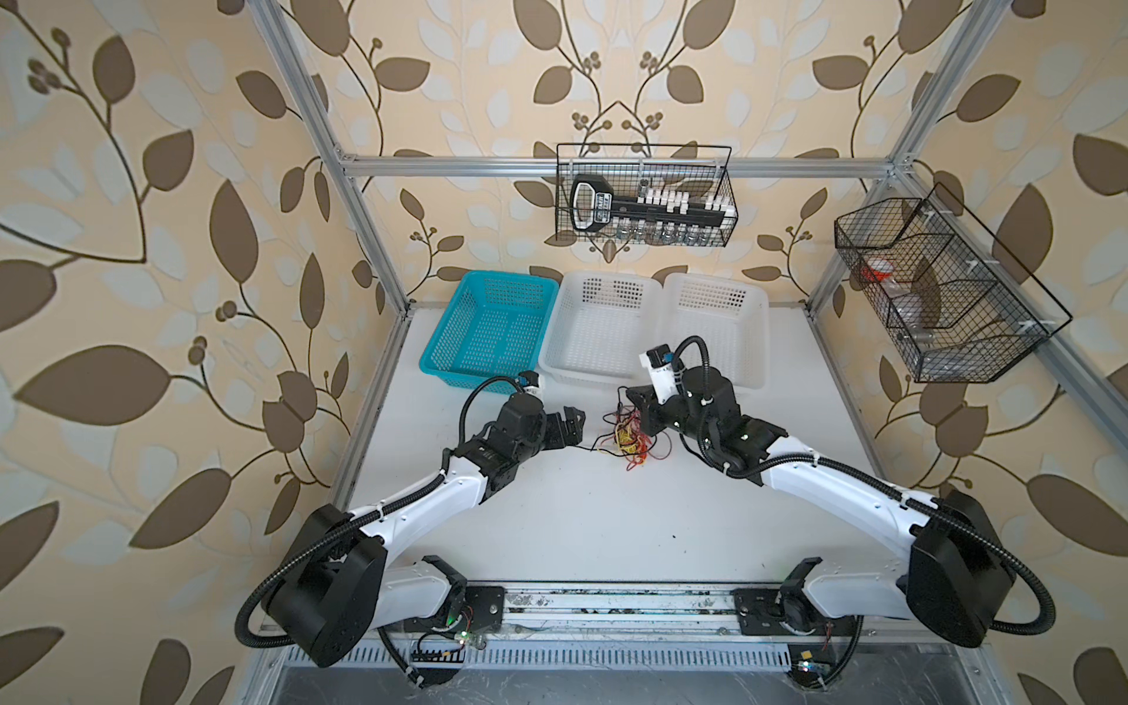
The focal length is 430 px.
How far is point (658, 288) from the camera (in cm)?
112.9
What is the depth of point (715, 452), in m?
0.615
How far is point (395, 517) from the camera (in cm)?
47.4
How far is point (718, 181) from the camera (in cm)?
93.8
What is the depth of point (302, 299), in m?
0.840
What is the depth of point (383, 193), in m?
1.008
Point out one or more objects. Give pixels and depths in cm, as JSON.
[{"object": "teal plastic basket", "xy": [496, 327], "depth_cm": 117.6}, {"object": "black tool with vials", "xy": [661, 214], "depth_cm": 83.8}, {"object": "aluminium frame", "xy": [365, 215], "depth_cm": 102.8}, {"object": "back black wire basket", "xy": [607, 193], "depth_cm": 83.1}]
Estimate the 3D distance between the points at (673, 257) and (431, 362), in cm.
66.3
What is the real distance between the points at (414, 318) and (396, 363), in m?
0.152
